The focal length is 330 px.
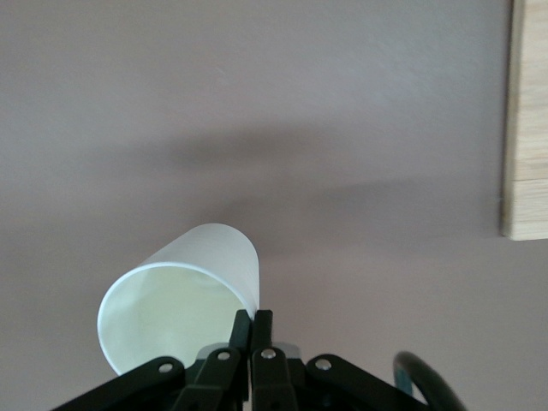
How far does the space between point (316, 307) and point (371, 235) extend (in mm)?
96

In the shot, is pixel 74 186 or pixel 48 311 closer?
pixel 74 186

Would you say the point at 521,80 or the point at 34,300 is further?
the point at 34,300

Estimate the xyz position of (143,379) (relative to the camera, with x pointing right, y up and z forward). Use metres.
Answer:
(-0.041, -0.054, 0.103)

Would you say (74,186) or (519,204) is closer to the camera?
(519,204)

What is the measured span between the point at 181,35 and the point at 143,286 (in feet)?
0.71

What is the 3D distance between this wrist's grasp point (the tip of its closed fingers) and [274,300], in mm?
191

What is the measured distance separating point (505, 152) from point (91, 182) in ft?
1.28

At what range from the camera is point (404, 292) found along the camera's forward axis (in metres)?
0.33

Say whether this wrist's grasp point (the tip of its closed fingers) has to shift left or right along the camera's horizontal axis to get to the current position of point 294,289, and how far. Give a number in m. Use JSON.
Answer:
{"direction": "right", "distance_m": 0.030}

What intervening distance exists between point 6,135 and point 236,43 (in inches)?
9.94

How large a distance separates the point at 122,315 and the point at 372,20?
0.915 feet

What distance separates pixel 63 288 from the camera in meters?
0.38

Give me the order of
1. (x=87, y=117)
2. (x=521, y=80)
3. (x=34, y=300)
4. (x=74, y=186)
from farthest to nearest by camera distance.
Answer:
1. (x=34, y=300)
2. (x=74, y=186)
3. (x=87, y=117)
4. (x=521, y=80)

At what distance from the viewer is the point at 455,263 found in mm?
317

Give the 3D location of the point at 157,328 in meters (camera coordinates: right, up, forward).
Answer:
(-0.069, -0.071, 0.193)

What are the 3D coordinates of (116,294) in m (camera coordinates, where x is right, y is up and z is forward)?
(-0.080, -0.044, 0.166)

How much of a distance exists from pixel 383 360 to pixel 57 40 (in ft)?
1.48

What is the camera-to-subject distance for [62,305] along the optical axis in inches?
15.10

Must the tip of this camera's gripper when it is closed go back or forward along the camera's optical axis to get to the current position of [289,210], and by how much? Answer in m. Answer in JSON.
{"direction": "forward", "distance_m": 0.156}

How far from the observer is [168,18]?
28.3 cm

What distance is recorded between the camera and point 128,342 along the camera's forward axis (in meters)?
0.17

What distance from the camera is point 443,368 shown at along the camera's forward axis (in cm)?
35.1

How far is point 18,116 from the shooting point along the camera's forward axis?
32.4 centimetres

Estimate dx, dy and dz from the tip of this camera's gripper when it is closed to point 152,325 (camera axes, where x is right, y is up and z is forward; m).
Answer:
(-0.061, -0.009, 0.027)

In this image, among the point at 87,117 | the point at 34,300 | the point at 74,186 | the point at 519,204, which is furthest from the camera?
the point at 34,300

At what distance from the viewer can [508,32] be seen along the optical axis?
25.9cm
